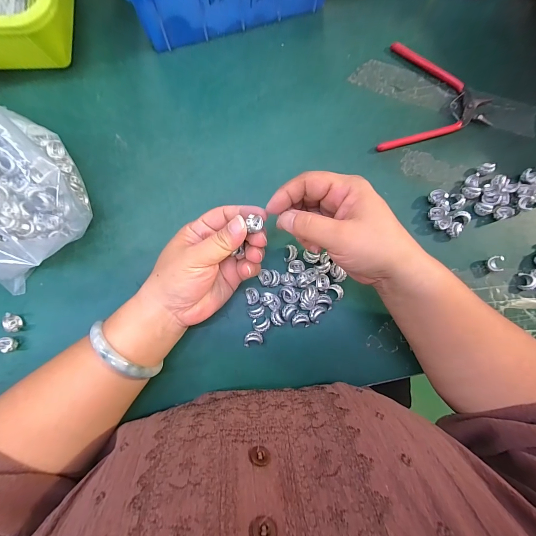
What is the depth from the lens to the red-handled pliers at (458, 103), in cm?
32.9
